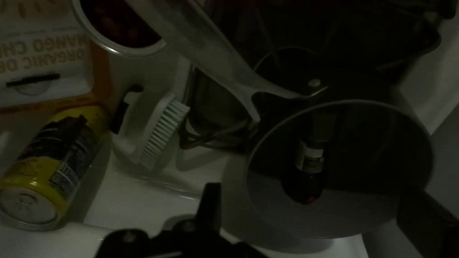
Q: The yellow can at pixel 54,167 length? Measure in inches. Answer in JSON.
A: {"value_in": 5.3}
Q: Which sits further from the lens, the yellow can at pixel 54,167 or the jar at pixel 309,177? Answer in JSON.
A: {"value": "jar"}
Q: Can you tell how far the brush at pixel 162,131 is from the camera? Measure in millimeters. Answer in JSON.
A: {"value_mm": 355}
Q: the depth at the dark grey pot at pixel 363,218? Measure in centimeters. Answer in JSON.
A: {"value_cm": 37.1}
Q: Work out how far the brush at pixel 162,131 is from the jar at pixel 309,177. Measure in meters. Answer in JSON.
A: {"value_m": 0.167}
